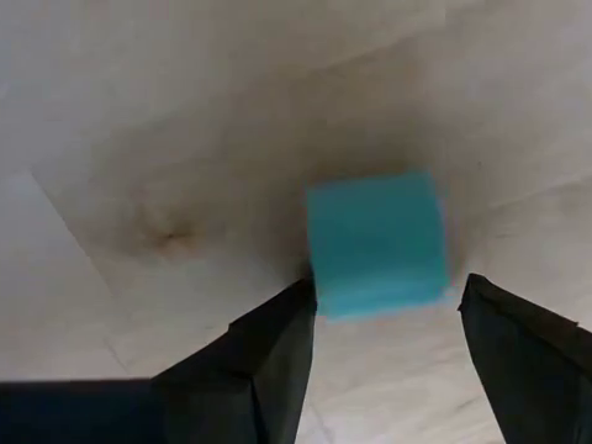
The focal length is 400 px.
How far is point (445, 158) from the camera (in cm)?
9.9
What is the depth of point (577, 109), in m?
0.098
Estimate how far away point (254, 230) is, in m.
0.100
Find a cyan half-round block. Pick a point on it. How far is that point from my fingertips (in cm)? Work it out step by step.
Where the fingertips would meet: pixel (388, 293), depth ~ 10.9 cm
Cyan half-round block: pixel (375, 221), depth ~ 9.0 cm
Ahead = object depth - fingertip depth = 9.0 - 10.9 = -1.9 cm
Right of the fingertips ~ -0.5 cm
Down from the fingertips ~ -1.9 cm
Distance = sqrt(ahead**2 + right**2 + down**2) = sqrt((-1.9)**2 + (-0.5)**2 + (-1.9)**2) = 2.7 cm
